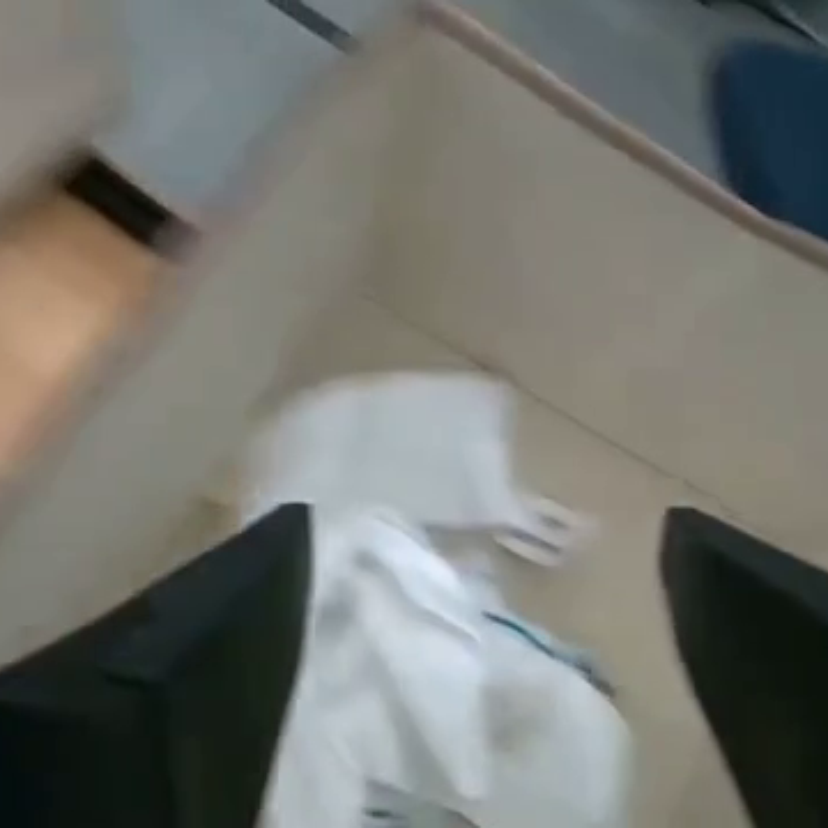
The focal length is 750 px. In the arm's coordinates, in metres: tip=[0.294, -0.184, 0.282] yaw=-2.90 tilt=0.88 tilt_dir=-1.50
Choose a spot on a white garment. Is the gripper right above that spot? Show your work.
White garment: pixel (405, 507)
Going straight down, the gripper lands at: (336, 727)
Offset right in the picture ~ 0.031 m
Offset up in the picture ~ 0.110 m
Picture right, in the arm's axes = (cos(yaw), sin(yaw)) = (cos(-2.90), sin(-2.90)) = (-0.971, -0.239)
Picture up, in the arm's axes = (-sin(yaw), cos(yaw)) = (0.239, -0.971)
Move = offset right * picture right + offset up * picture up = 0.031 * (-0.971, -0.239) + 0.110 * (0.239, -0.971) = (-0.004, -0.114) m
Goal = tip + move = (0.294, -0.184) + (-0.004, -0.114) = (0.290, -0.298) m
Distance to move = sqrt((-0.004)**2 + (-0.114)**2) = 0.114 m
Lined up (within 0.02 m)? 0.114 >= 0.02, so no
